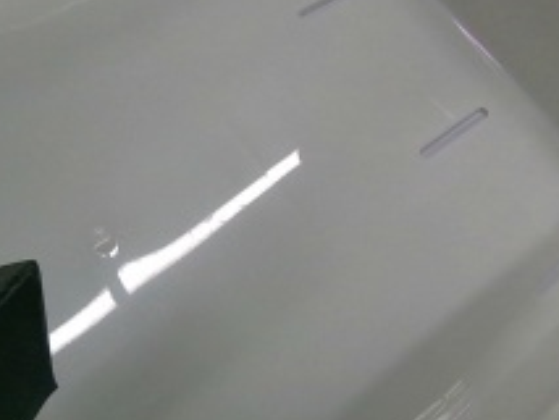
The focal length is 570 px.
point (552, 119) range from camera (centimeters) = 20.6
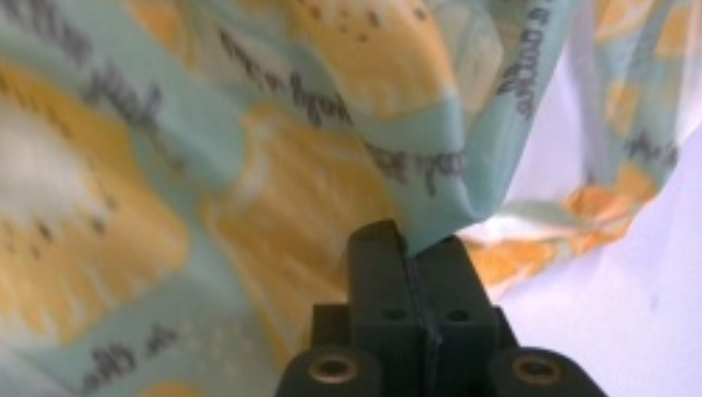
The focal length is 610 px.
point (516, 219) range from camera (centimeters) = 18.2
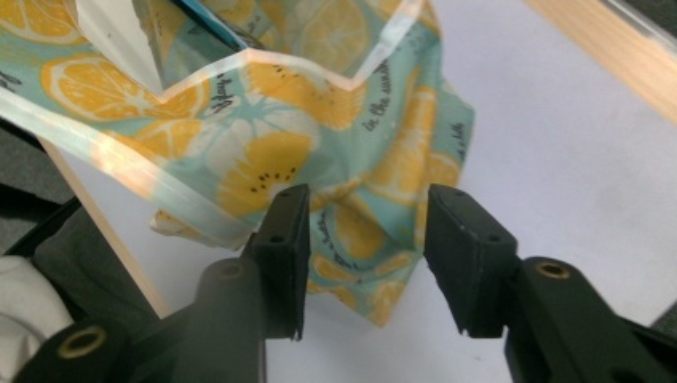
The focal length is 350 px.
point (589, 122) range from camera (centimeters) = 34.7
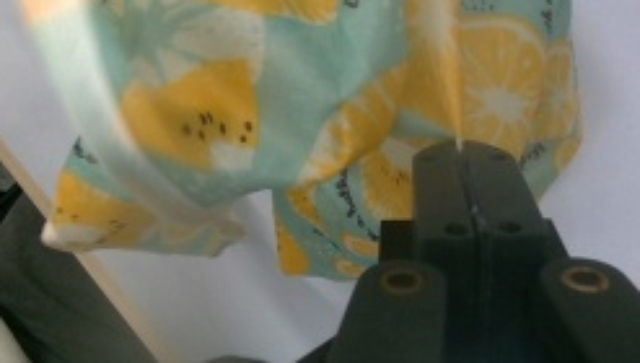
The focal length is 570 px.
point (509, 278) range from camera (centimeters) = 8.0
